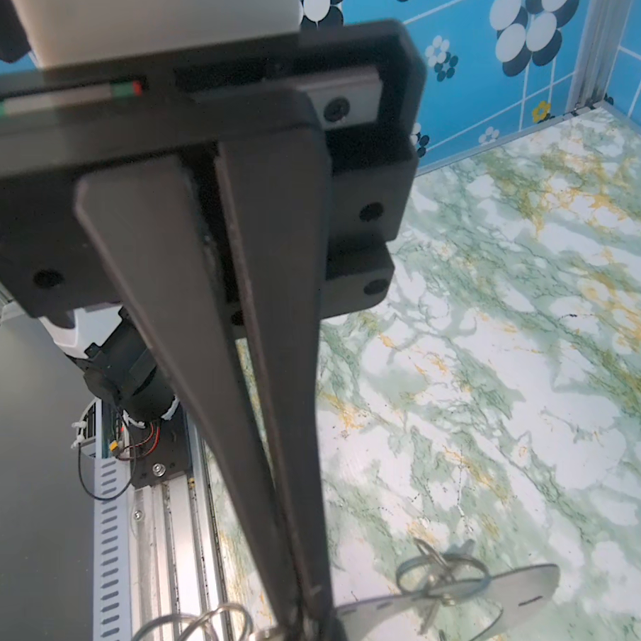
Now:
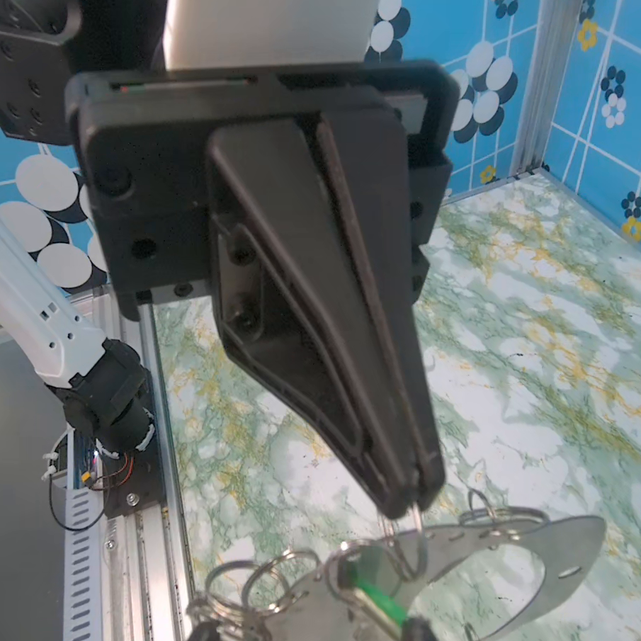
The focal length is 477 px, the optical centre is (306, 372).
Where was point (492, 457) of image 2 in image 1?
[539, 430]
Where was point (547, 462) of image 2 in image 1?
[601, 435]
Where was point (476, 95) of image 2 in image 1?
[529, 19]
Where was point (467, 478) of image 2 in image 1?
[510, 452]
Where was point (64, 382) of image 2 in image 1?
[80, 353]
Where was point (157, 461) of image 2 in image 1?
[183, 431]
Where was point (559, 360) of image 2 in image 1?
[619, 321]
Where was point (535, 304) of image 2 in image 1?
[592, 258]
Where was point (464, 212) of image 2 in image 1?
[512, 155]
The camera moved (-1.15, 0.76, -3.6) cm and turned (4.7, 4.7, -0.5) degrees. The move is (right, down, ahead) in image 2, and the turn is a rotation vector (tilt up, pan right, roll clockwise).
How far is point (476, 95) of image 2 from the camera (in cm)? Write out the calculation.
Same point in image 1: (529, 19)
Lens distortion: small, but non-square pixels can throw off triangulation
Depth by eye ≈ 79.5 cm
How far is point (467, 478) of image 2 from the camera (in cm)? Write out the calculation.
Same point in image 1: (510, 452)
Lens distortion: small, but non-square pixels can throw off triangulation
Depth by eye ≈ 52.2 cm
